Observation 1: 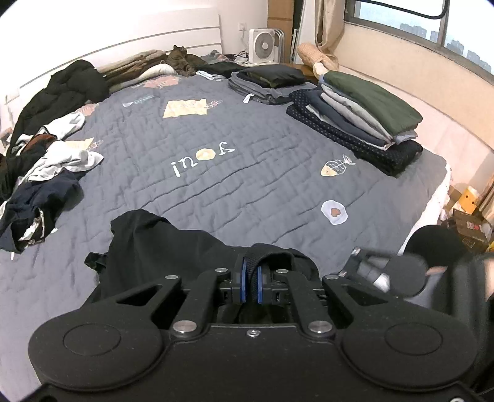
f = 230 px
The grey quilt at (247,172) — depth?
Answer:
0.587 meters.
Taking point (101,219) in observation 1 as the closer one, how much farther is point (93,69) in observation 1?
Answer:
0.508 meters.
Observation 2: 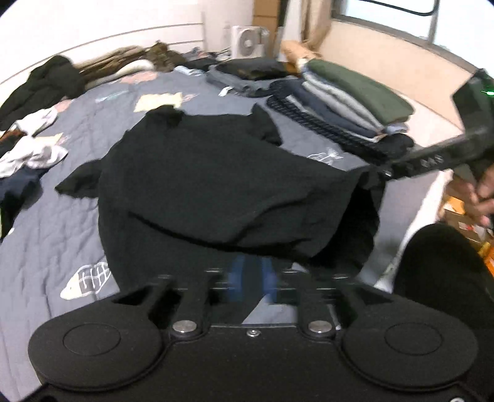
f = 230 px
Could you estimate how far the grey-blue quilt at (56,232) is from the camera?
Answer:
0.315 meters.
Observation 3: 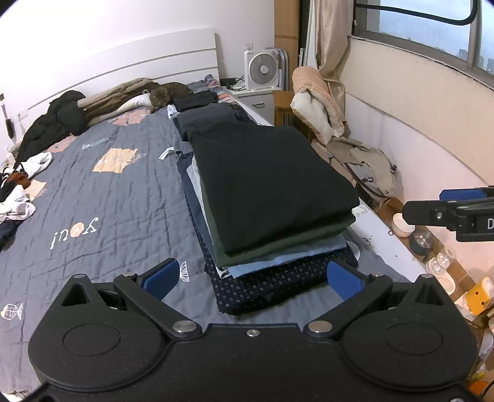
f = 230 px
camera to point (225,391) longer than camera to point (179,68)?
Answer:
No.
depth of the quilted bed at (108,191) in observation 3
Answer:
0.709 meters.
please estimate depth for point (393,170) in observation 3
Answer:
1.060 meters.
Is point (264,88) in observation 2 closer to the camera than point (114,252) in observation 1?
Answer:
No.
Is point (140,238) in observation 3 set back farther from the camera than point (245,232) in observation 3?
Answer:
Yes.
